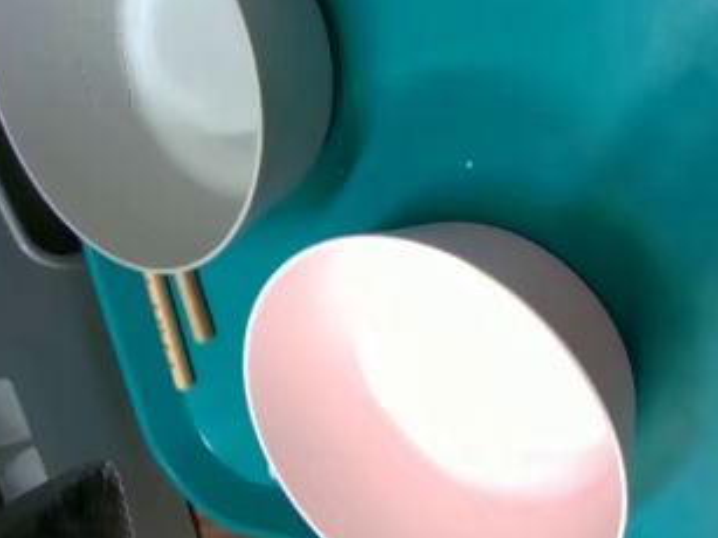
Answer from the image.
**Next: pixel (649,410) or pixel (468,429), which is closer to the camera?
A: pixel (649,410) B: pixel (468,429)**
A

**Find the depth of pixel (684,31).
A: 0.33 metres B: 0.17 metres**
B

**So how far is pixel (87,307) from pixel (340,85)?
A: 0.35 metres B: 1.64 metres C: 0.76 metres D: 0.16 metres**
D

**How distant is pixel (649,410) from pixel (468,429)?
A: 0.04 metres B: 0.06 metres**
B

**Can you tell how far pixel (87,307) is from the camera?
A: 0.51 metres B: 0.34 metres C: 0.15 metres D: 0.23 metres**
B

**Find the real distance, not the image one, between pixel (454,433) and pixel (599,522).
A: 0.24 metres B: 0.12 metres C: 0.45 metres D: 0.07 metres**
D

